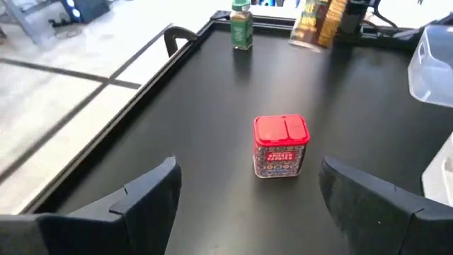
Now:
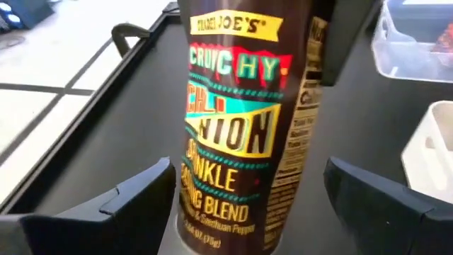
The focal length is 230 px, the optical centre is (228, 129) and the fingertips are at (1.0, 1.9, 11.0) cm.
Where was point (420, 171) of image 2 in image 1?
[438, 192]
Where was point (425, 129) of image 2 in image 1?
[446, 152]
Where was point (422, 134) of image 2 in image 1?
[443, 157]
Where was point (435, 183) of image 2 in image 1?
[449, 201]
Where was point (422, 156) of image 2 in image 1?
[441, 178]
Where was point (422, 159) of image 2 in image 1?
[441, 181]
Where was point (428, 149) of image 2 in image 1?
[447, 172]
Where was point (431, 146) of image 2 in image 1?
[450, 170]
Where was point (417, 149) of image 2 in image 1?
[437, 171]
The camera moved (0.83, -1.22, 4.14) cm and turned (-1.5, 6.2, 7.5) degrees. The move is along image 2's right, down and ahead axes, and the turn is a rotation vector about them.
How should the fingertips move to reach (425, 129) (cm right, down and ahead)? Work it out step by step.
In image 1: (446, 152)
Lens distortion: small
Corrected for the turn = (446, 152) rotated by (1.5, -6.2, -7.5) degrees = (404, 120)
Shift in x = 404 − 425 = -21 px
Pixels from centre = 404 − 228 = 176 px
Depth = (focal length × move right − pixels from centre × move ahead) ÷ shift = (230 × 0.83 − 176 × 4.14) ÷ (-21) = (190.9 − 728.64) ÷ (-21) = -537.74 ÷ (-21) = 25.6 cm
Right of the camera ≈ 22.3 cm
Down from the camera ≈ -0.1 cm
Offset = (right, down, depth) − fingertips = (22.3, -0.1, 25.6) − (1.0, 1.9, 11.0) = (21.3, -2.0, 14.6) cm
If I closed now, would that point be between the fingertips? no
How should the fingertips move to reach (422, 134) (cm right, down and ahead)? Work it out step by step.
In image 1: (443, 157)
Lens distortion: small
Corrected for the turn = (443, 157) rotated by (1.5, -6.2, -7.5) degrees = (402, 125)
Shift in x = 402 − 422 = -20 px
Pixels from centre = 402 − 228 = 174 px
Depth = (focal length × move right − pixels from centre × move ahead) ÷ shift = (230 × 0.83 − 174 × 4.14) ÷ (-20) = (190.9 − 720.36) ÷ (-20) = -529.46 ÷ (-20) = 26.5 cm
Right of the camera ≈ 22.7 cm
Down from the camera ≈ 0.5 cm
Offset = (right, down, depth) − fingertips = (22.7, 0.5, 26.5) − (1.0, 1.9, 11.0) = (21.7, -1.4, 15.5) cm
If I closed now, would that point be between the fingertips? no
